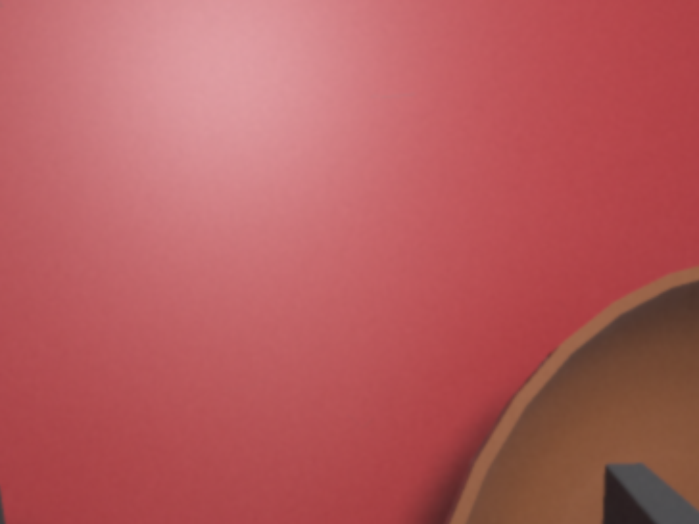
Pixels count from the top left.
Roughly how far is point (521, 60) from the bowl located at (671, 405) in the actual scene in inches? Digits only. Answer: 4.4
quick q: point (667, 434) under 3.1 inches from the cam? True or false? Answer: False.
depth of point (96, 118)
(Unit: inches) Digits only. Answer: 5.5
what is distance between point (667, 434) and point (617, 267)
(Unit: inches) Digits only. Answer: 2.0
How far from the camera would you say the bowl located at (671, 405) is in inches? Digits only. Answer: 6.6
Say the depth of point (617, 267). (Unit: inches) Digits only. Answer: 6.8
